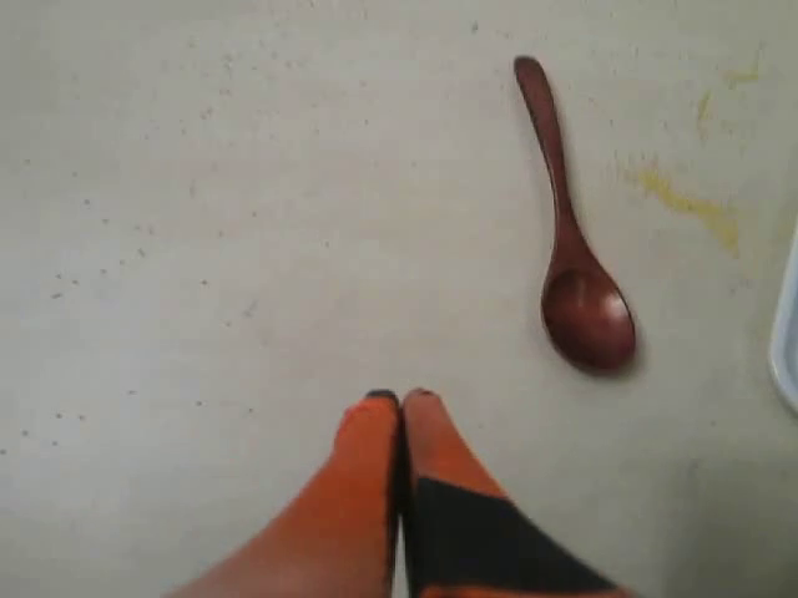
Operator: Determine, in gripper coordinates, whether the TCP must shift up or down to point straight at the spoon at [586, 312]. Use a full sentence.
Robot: To aim directly at the spoon at [586, 312], the end effector must shift, in its own frame, down.
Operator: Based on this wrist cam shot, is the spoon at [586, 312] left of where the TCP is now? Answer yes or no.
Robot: No.
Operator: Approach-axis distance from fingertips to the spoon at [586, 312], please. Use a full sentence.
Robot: For the fingertips to be even with the spoon at [586, 312], the arm must advance 0.150m.
